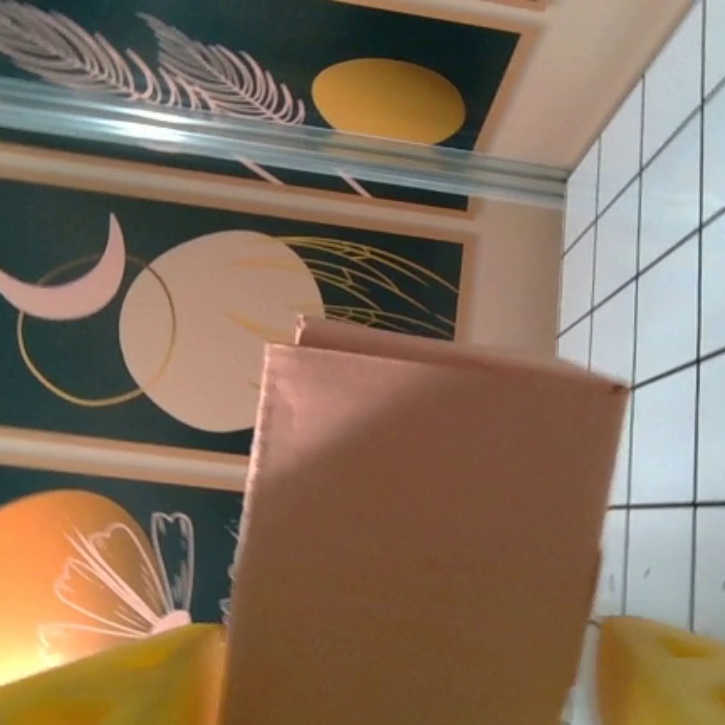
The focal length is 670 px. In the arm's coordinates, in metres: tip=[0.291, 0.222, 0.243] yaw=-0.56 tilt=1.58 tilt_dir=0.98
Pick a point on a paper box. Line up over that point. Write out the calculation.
Paper box: pixel (430, 477)
Spot straight below the gripper: (408, 654)
Offset right in the image ≈ 0.027 m
Offset up in the image ≈ 0.002 m
Image right, in the arm's axes = (cos(yaw), sin(yaw)) = (cos(-0.56), sin(-0.56)) = (0.847, -0.531)
Image up, in the arm's axes = (-sin(yaw), cos(yaw)) = (0.531, 0.847)
Move = offset right × image right + offset up × image up = 0.027 × (0.847, -0.531) + 0.002 × (0.531, 0.847) = (0.024, -0.013) m
Goal = tip + move = (0.291, 0.222) + (0.024, -0.013) = (0.315, 0.209) m
Distance to move = √(0.024² + (-0.013)²) = 0.027 m
Lined up before the move (within 0.02 m)? 0.027 ≥ 0.02, so no
